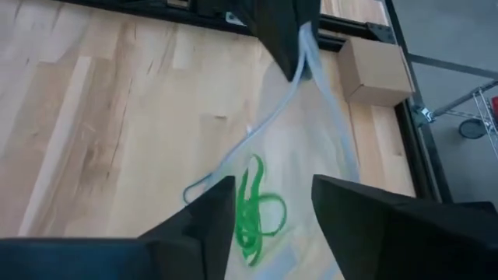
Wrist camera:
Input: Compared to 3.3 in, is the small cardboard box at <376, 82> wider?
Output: Yes
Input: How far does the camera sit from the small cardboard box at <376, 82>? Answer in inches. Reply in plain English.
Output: Maybe 16.5 in.
